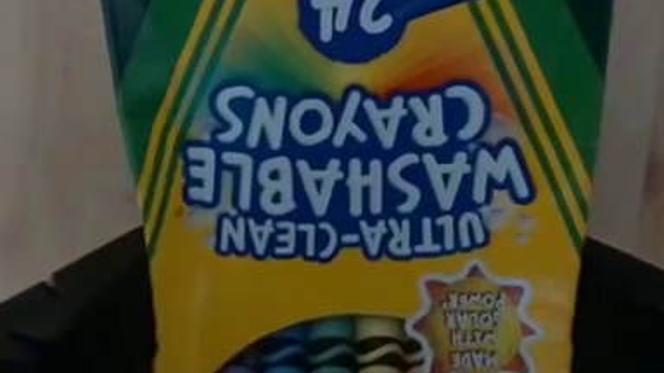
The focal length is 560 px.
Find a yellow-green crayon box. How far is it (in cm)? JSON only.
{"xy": [360, 42], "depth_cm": 8.1}
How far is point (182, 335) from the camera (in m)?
0.088
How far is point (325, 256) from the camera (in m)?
0.086
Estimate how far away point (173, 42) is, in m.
0.080
